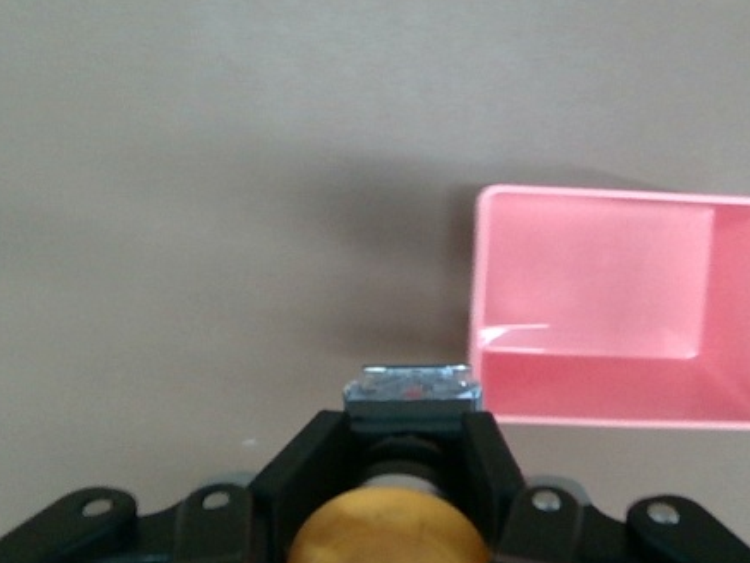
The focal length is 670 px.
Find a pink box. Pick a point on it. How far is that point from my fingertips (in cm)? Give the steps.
Where the fingertips would meet: pixel (408, 448), depth ≈ 16.4 cm
Pink box: pixel (629, 308), depth ≈ 37.0 cm
Forward = object depth - fingertip depth = 37.0 - 16.4 = 20.6 cm
Right of the fingertips ≈ 10.9 cm
Down from the fingertips ≈ -0.3 cm
Distance = √(forward² + right² + down²) = √(20.6² + 10.9² + (-0.3)²) = 23.3 cm
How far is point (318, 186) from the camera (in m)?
0.356
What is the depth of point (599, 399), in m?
0.329
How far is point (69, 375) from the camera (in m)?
0.363
